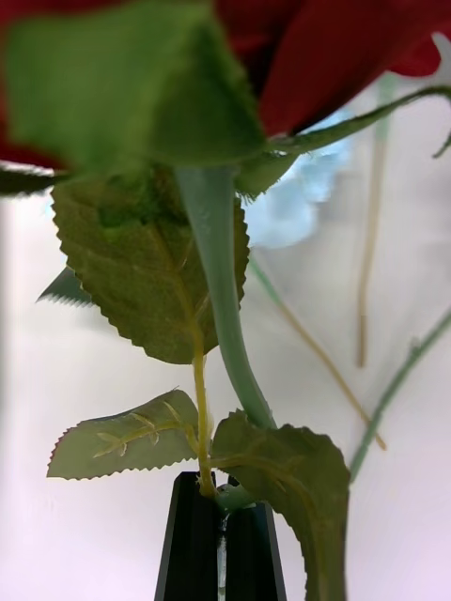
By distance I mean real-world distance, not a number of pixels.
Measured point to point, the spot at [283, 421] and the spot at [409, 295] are 0.13 m apart.
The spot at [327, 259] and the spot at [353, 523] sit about 0.20 m from each other.
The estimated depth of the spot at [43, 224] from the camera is 0.26 m.
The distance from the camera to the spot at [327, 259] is 0.26 m.
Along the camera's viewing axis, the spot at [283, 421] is 0.27 m out.
